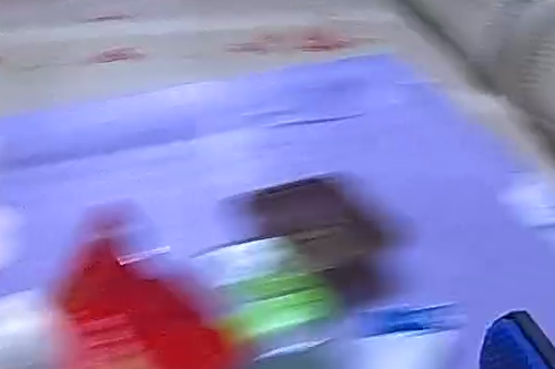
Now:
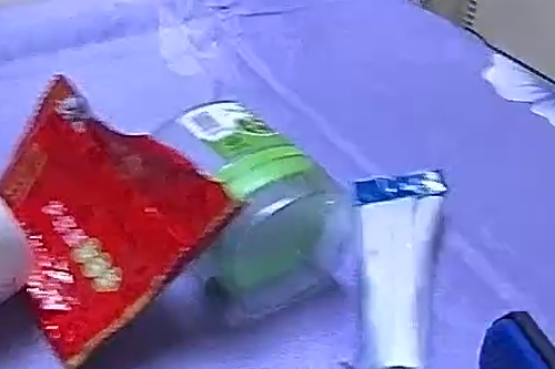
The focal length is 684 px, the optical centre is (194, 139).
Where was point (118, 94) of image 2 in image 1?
[169, 201]
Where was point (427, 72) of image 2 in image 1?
[461, 189]
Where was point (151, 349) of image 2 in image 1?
out of view
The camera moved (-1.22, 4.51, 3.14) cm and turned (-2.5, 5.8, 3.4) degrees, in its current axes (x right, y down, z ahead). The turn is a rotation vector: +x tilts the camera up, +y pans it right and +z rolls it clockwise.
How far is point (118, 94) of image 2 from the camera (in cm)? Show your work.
In image 1: (169, 201)
Lens distortion: small
With the camera's turn undone = (169, 201) rotated by (2.5, -5.8, -3.4) degrees = (102, 175)
Shift in y = 175 - 94 = 81 px
Pixels from centre = 175 - 139 = 36 px
Depth = (focal length * move down - pixels from centre * move ahead) / shift = (684 * 4.51 - 36 * 3.14) / 81 = (3084.84 - 113.04) / 81 = 2971.8 / 81 = 36.7 cm
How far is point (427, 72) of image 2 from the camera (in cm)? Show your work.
In image 1: (461, 189)
Lens distortion: too large to triangulate
Depth by eye ≈ 39.0 cm
